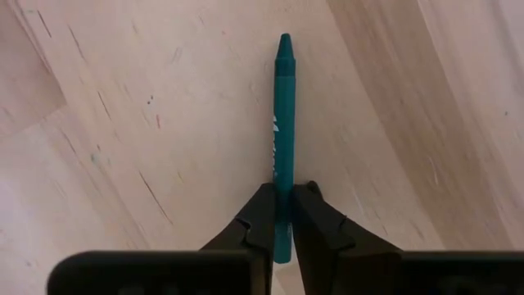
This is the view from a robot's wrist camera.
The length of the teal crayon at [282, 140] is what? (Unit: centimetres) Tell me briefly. End to end, the teal crayon at [282, 140] spans about 8.6 centimetres.
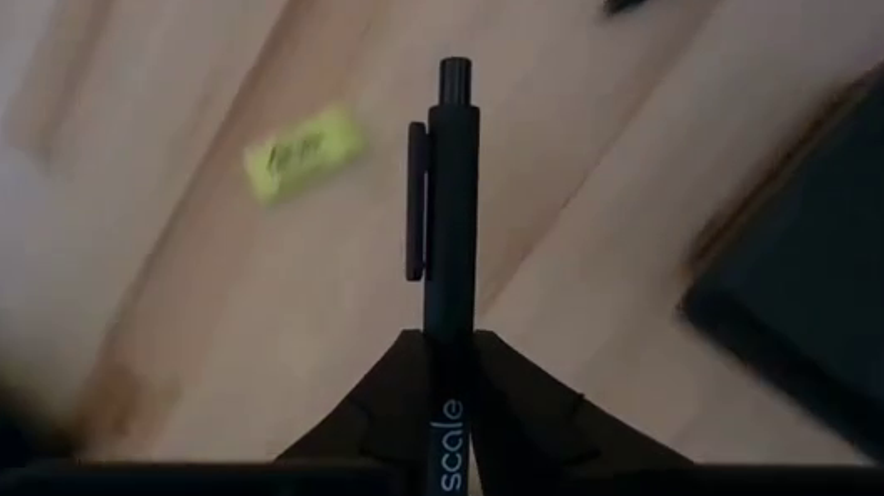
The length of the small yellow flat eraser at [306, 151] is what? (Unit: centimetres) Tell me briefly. End to end, the small yellow flat eraser at [306, 151] spans about 5.4 centimetres.
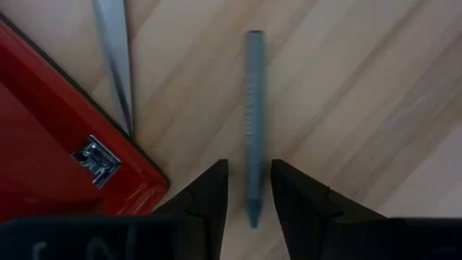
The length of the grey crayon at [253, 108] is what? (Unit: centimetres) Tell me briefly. End to end, the grey crayon at [253, 108] spans about 9.0 centimetres.
